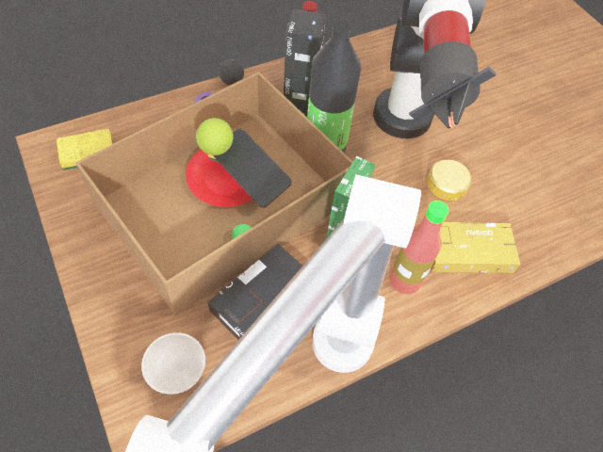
the spot at column 551, row 147 camera distance ... 122.6 centimeters
the box at column 477, row 249 camera distance ... 103.1 centimeters
the spot at column 265, row 103 camera distance ... 117.0 centimeters
